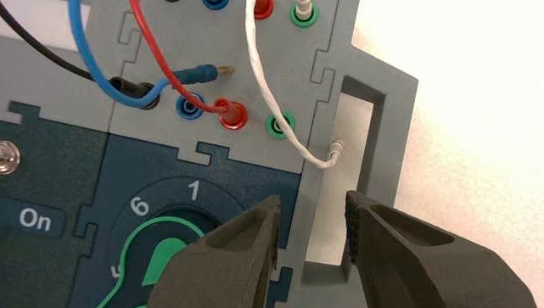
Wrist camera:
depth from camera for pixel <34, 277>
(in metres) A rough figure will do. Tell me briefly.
I'd say 0.19m.
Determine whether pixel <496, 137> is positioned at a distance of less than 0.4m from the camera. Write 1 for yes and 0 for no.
1
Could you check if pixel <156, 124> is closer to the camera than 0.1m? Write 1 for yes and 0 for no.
0
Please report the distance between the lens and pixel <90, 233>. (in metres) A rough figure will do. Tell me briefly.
The camera is 0.19m from pixel <90, 233>.
